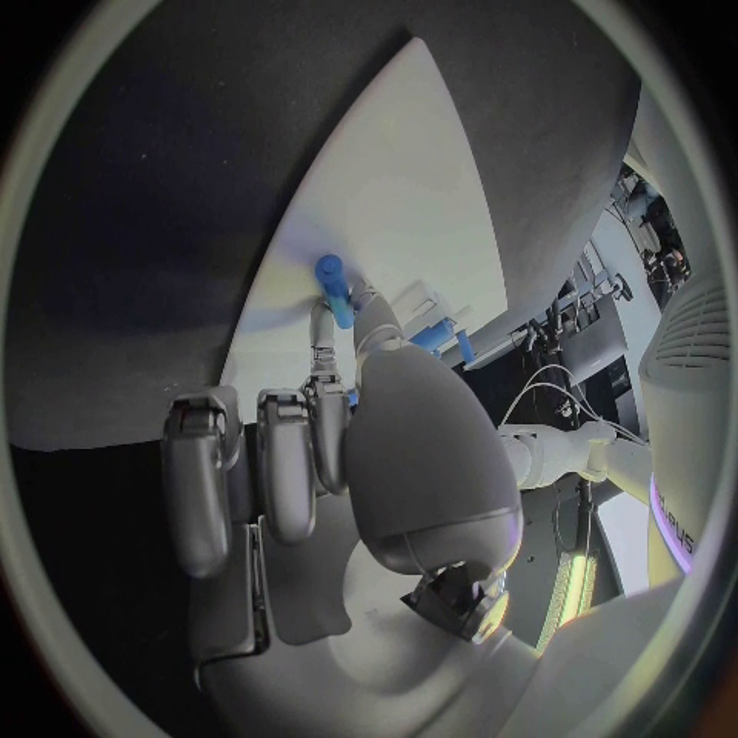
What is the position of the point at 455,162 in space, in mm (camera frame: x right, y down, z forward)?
(44, -78, 74)

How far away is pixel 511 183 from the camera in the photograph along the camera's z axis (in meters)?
0.091

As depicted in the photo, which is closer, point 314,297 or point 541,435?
point 314,297

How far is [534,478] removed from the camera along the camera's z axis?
30.4 centimetres

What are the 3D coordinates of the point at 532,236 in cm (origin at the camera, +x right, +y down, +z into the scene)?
(16.7, -10.5, 14.8)

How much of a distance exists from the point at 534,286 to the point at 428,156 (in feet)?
1.169

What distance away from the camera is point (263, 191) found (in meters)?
0.063

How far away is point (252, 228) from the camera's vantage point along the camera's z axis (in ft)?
0.243

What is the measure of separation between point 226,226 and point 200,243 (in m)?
0.014

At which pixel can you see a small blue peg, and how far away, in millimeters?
[331,275], 101 millimeters

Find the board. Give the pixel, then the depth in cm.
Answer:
(400, 171), 7.3 cm

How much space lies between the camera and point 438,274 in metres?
0.153

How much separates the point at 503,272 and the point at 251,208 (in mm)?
241

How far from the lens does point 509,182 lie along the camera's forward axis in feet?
0.294

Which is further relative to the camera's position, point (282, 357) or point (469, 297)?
point (469, 297)

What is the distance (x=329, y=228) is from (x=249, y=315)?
6.4 cm

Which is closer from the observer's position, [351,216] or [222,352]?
[351,216]

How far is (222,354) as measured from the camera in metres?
0.138

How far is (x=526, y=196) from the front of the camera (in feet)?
0.333
